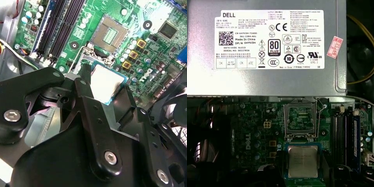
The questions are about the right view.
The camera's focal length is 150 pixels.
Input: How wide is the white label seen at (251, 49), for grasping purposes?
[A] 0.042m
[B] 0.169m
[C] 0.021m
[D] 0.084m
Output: [A] 0.042m
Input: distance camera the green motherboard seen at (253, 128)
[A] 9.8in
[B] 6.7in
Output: [A] 9.8in
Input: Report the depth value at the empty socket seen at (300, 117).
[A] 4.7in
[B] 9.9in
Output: [B] 9.9in
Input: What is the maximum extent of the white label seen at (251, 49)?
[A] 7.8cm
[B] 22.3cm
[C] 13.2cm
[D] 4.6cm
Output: [A] 7.8cm
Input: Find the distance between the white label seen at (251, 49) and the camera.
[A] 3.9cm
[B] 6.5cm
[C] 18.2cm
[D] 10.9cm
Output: [D] 10.9cm
